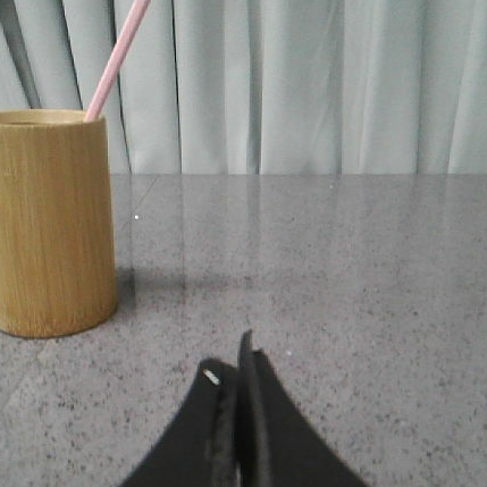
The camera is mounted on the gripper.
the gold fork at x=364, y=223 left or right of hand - can't see any gold fork
